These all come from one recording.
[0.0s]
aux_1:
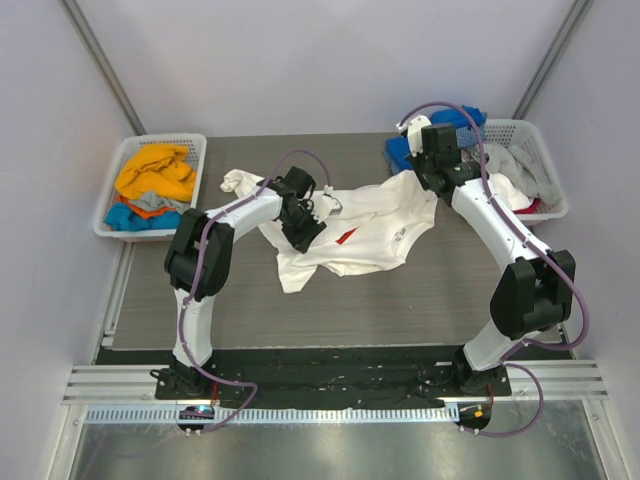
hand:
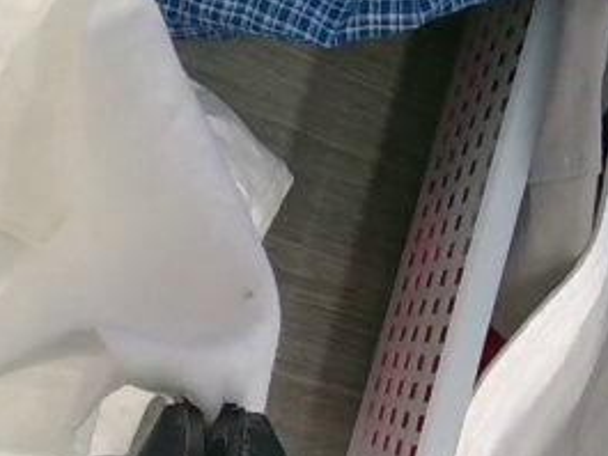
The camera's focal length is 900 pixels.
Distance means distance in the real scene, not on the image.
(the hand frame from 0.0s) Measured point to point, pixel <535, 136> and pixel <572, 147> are 15 mm apart.
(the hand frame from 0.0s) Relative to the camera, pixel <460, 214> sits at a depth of 332 mm.
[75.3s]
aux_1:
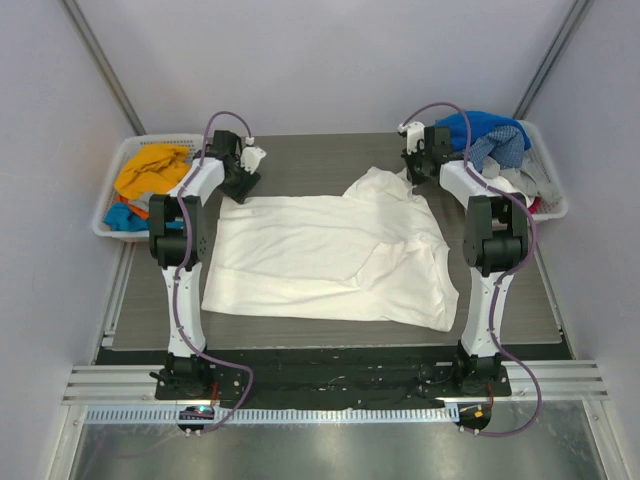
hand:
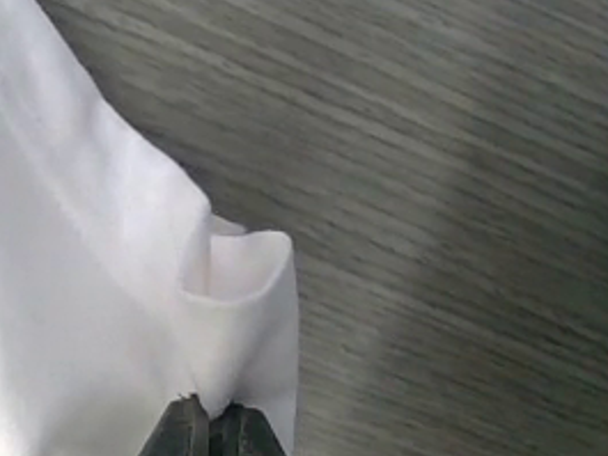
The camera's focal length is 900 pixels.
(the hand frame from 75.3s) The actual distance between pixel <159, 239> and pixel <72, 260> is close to 17 mm.
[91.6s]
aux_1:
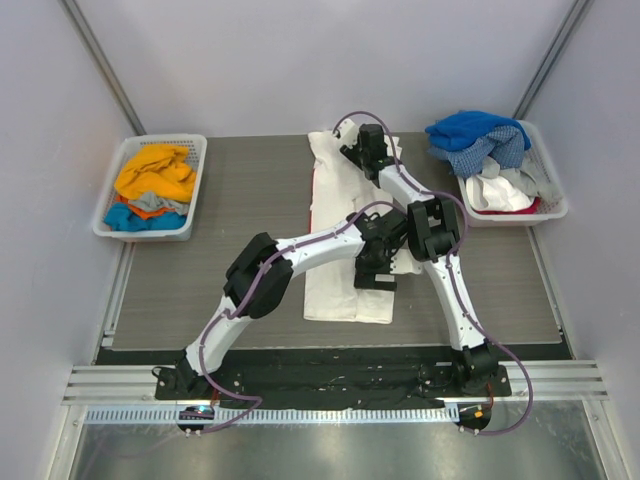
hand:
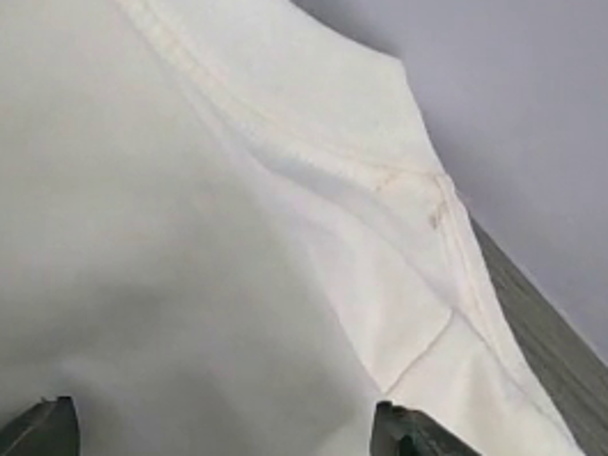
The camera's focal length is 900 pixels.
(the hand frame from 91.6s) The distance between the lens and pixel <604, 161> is 203 mm.
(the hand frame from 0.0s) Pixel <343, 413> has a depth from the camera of 378 mm.
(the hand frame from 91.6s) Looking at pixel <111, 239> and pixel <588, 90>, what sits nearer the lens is pixel <111, 239>.
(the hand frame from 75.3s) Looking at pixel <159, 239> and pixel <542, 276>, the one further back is pixel <542, 276>.
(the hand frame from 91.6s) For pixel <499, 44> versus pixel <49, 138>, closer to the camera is pixel <49, 138>.
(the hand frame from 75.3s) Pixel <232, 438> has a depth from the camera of 123 mm.
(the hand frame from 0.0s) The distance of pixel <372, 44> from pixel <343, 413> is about 156 mm.
